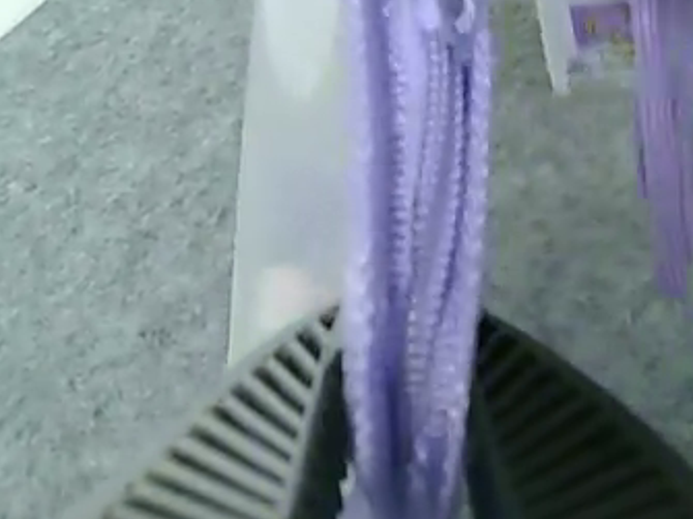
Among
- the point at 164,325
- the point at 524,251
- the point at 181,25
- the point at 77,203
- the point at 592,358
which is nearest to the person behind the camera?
the point at 592,358

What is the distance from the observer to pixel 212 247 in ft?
1.140

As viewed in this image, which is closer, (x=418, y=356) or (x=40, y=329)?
(x=418, y=356)

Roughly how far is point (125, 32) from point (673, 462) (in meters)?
0.387

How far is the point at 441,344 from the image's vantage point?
0.365 ft

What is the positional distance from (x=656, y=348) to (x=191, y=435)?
0.187 meters

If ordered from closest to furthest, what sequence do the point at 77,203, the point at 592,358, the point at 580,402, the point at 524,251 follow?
1. the point at 580,402
2. the point at 592,358
3. the point at 524,251
4. the point at 77,203

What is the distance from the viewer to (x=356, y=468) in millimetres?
115

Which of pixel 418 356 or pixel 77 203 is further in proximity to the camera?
pixel 77 203

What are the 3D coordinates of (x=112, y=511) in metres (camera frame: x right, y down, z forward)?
(-0.022, 0.023, 0.094)

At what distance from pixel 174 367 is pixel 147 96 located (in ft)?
0.435

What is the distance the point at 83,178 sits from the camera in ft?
1.293

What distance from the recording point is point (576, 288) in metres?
0.280

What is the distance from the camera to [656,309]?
10.47 inches

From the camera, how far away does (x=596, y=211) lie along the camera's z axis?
11.37 inches

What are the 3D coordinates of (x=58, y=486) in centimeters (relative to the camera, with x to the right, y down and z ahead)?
(-9.2, 7.2, 32.4)

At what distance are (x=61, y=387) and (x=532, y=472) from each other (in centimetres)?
27.6

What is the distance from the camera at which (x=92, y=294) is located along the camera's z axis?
36.0 cm

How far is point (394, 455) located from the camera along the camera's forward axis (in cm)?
11.4

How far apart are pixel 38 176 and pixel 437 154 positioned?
12.84 inches

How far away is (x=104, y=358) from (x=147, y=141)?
0.311ft

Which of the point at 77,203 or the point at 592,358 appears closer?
the point at 592,358

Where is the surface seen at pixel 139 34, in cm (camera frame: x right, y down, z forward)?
(-9.3, -10.2, 42.9)
